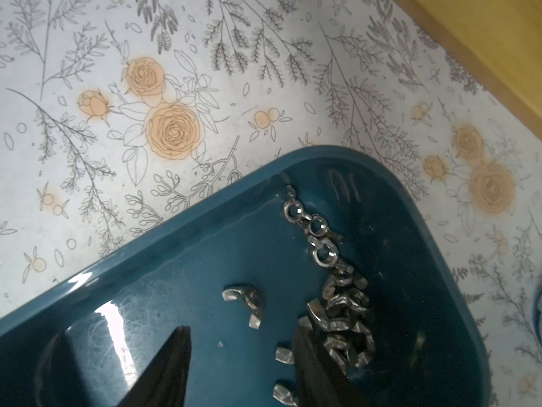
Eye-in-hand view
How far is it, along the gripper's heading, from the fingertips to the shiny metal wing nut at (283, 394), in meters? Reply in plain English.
For the fingertips to be even with the shiny metal wing nut at (283, 394), the arm must advance 0.027 m.

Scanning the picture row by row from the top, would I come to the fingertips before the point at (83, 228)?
No.

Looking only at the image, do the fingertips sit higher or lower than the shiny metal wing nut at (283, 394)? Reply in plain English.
The fingertips are higher in the image.

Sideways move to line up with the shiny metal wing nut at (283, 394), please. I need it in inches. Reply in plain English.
The left-right offset of the shiny metal wing nut at (283, 394) with respect to the end effector is 1.1 in right.

